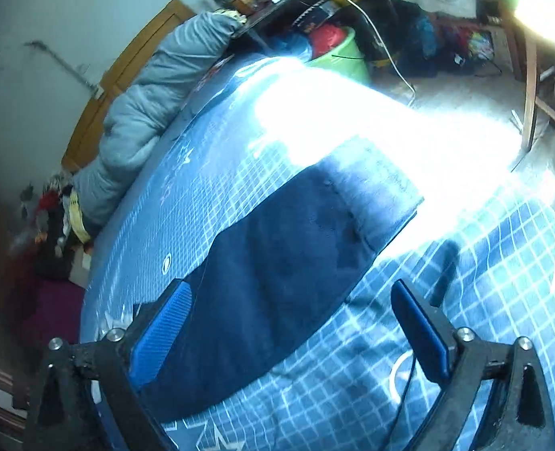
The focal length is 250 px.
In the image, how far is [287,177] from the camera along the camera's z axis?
275 millimetres

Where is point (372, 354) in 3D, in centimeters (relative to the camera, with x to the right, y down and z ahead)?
(6.1, 8.4, 13.9)

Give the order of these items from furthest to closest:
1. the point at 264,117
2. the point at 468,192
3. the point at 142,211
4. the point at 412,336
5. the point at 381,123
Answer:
the point at 142,211 → the point at 264,117 → the point at 381,123 → the point at 468,192 → the point at 412,336

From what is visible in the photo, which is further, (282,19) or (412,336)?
(282,19)

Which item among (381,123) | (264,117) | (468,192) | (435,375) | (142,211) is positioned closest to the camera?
(435,375)

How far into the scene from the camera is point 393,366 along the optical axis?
12.7 centimetres

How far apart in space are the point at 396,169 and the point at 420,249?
7.2 cm

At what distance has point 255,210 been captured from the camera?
27.6cm

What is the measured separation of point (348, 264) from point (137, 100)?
1196 mm

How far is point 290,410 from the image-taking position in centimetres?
15.5

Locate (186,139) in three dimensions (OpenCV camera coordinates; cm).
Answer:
(-26.8, -25.1, 67.0)

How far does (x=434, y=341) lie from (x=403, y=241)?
0.320 ft

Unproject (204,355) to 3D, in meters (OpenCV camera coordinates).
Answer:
(-0.081, 0.142, 0.239)

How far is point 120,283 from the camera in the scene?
22.25 inches

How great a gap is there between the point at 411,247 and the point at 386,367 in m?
0.082

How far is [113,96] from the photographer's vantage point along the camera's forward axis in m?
1.238

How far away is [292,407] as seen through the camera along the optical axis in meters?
0.155

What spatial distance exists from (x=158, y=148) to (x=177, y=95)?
284mm

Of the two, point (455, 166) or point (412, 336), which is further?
point (455, 166)

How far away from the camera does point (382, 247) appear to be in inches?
6.48

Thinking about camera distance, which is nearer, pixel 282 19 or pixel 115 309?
pixel 115 309

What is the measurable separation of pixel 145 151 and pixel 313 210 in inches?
43.49

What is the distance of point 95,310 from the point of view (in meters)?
0.678
